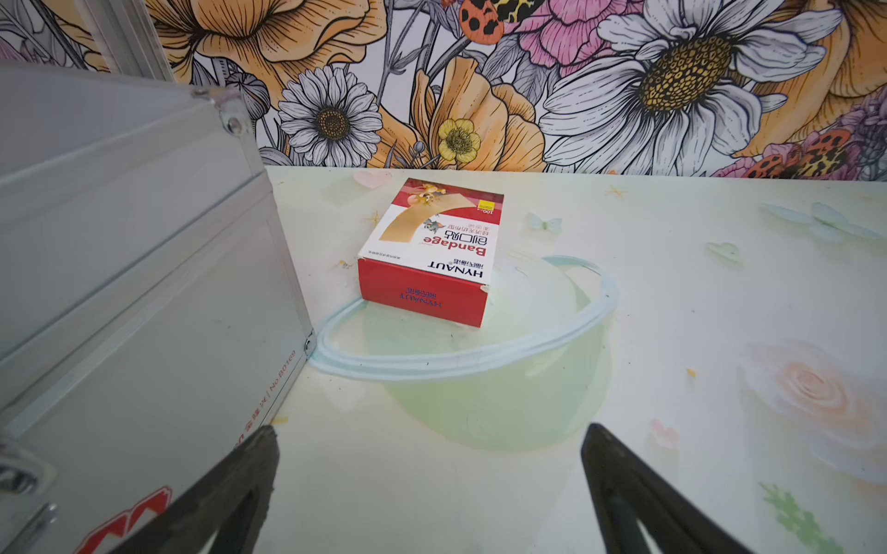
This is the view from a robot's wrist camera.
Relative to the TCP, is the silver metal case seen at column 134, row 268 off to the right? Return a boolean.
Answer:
False
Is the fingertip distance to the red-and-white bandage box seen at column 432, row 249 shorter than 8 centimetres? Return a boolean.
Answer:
False
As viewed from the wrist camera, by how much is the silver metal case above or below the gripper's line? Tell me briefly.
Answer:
Approximately 4.3 centimetres up.
